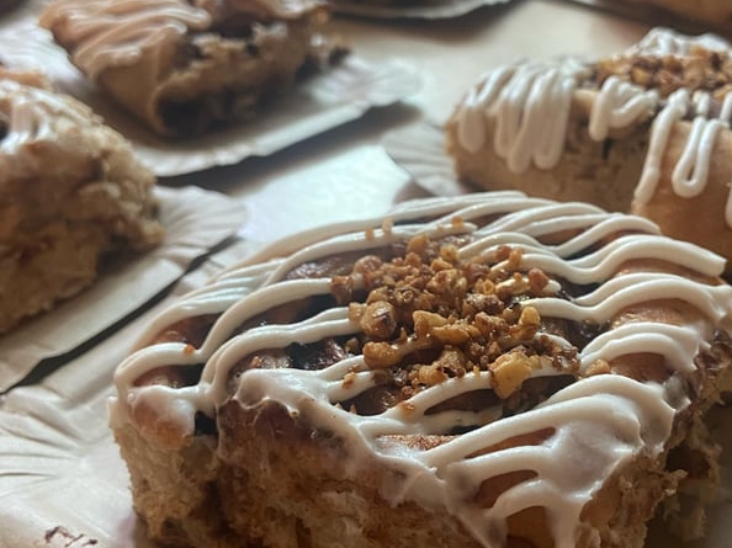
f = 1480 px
The estimated depth of the cinnamon roll pastry near <189, 31> from the camera is 594 mm.
